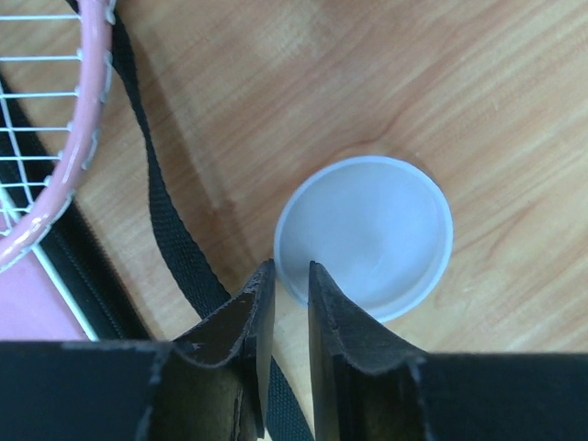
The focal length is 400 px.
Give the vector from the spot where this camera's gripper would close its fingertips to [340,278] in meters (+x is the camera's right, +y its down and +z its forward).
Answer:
(0.019, 0.004, 0.003)

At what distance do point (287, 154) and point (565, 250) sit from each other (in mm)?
121

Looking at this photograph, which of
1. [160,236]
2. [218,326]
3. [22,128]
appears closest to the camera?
[218,326]

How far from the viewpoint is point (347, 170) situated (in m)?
0.142

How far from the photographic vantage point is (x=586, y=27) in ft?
0.442

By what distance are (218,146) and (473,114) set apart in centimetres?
9.1

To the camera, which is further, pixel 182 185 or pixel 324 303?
pixel 182 185

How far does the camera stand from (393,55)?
0.433ft

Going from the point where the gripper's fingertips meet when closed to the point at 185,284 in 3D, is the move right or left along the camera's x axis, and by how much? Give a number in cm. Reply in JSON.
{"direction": "left", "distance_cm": 3.9}

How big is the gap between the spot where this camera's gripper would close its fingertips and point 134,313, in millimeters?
62

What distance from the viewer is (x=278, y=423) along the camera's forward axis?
0.553 ft

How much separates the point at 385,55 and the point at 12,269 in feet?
0.467

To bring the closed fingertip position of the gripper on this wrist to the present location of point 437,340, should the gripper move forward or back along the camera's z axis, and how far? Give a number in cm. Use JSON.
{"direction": "forward", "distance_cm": 2.0}

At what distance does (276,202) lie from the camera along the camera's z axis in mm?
144

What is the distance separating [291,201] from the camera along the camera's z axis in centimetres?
14.4

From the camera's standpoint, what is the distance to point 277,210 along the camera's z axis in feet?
0.475

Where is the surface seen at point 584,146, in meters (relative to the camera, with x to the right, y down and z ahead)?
(0.110, -0.028, 0.148)

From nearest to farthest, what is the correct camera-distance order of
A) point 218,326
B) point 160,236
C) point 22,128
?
point 218,326
point 22,128
point 160,236

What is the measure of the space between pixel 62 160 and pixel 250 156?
0.057 m

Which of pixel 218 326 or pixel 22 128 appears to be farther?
pixel 22 128

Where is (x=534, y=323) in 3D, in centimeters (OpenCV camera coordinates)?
(10.5, 4.5, 17.1)

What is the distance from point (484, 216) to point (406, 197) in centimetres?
3.4

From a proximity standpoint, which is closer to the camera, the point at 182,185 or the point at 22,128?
the point at 22,128

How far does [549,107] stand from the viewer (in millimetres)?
142

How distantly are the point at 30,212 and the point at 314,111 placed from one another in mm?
95

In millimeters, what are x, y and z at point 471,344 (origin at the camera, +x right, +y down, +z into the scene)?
(77, 54, 171)

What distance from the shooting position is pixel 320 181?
0.142m
